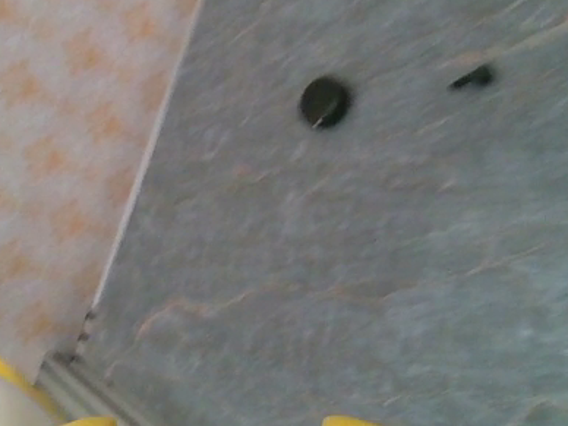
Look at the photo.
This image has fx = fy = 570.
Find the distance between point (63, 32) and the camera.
Around 69 cm
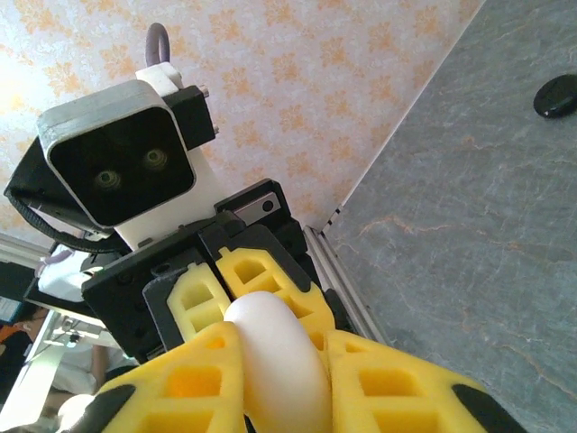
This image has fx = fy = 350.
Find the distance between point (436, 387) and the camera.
Around 6 cm
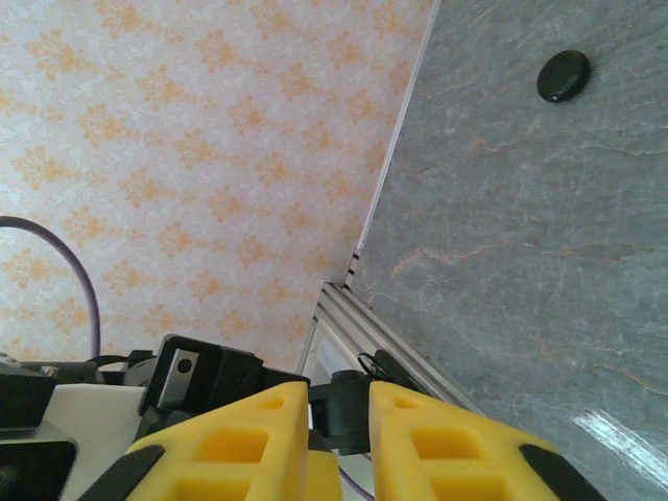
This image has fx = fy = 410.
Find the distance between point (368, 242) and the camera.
Around 67 cm
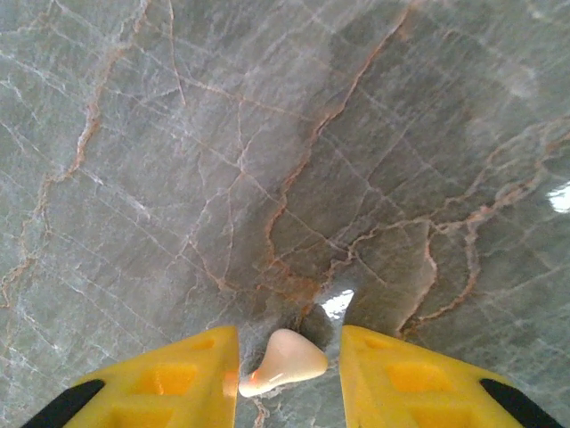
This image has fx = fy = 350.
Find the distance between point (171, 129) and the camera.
Around 8 cm
